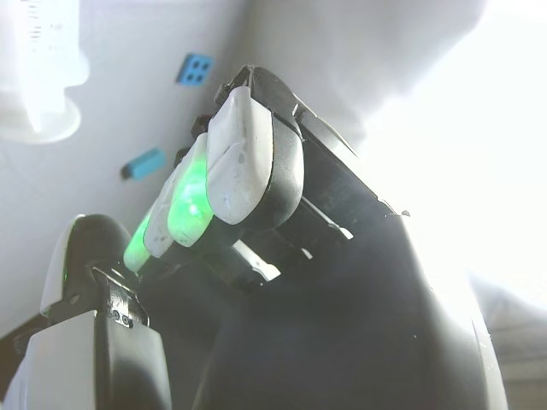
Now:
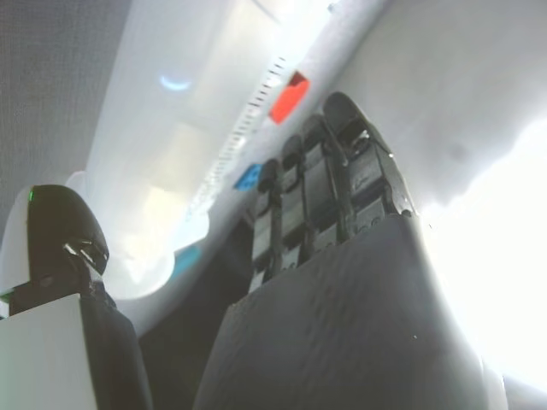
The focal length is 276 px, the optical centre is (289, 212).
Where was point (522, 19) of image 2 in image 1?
out of view
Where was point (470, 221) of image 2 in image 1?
[442, 112]
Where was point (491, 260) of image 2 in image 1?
[467, 156]
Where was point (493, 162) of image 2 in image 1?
[465, 37]
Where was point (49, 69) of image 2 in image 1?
out of view
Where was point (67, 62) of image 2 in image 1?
out of view
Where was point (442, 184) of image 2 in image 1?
[409, 70]
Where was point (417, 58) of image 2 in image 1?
out of view
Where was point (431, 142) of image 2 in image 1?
[394, 18]
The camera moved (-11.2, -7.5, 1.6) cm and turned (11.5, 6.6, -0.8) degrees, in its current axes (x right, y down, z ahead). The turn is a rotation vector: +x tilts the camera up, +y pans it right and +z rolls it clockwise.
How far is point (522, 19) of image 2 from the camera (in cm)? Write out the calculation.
Match in image 1: out of view, so can't triangulate
Depth by eye ~ 33.5 cm
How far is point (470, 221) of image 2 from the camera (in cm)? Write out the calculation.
Match in image 1: (442, 112)
Lens distortion: small
Corrected for the turn = (442, 112) rotated by (-11.5, -6.6, 0.8) degrees = (398, 176)
Parallax in x = 398 - 470 = -72 px
Pixels from centre = 398 - 289 = 109 px
Depth = (focal length * move right - pixels from centre * move ahead) / parallax = (276 * (-11.2) - 109 * 1.6) / (-72) = (-3091.2 - 174.4) / (-72) = -3265.6 / (-72) = 45.4 cm
